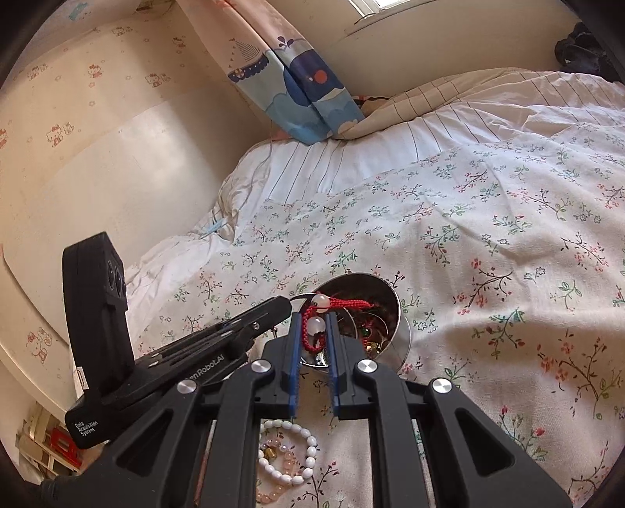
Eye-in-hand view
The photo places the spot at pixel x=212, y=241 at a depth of 0.606 meters.
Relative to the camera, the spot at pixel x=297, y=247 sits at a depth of 0.449 meters.
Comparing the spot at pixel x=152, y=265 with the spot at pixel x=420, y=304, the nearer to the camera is the spot at pixel x=420, y=304.
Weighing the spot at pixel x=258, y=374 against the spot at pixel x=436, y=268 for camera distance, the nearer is the spot at pixel x=258, y=374.
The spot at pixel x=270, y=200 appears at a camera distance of 0.661 meters.
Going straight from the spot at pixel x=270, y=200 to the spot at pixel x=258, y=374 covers 0.634 meters.
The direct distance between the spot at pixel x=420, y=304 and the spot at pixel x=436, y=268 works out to 0.039 meters.
